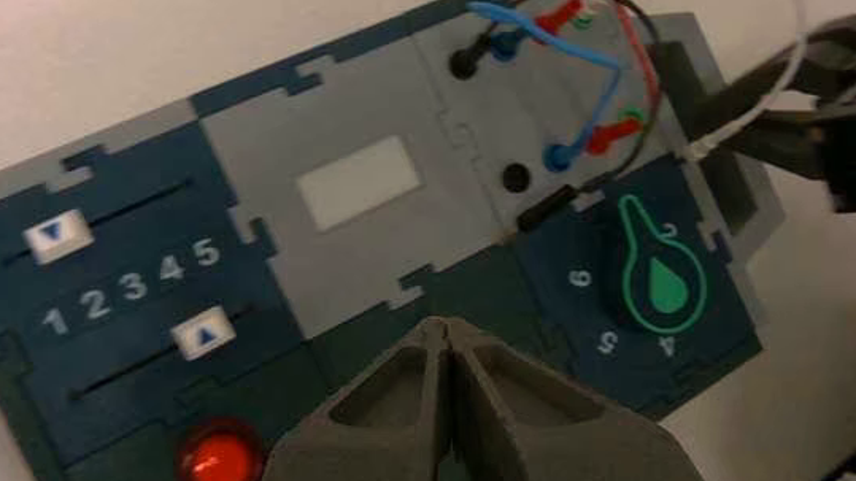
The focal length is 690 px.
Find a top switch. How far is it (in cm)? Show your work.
Pixel: (57, 237)
Endpoints: (30, 249), (86, 224)
Size in the image = √((86 − 30)² + (249 − 224)²) = 61 px
Real size ≈ 2.1 cm
Depth = focal length × real size ÷ size in the image = 690 × 2.1 ÷ 61 = 23.8 cm
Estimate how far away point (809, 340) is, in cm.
45.1
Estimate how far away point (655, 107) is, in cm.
33.0
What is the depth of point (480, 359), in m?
0.12
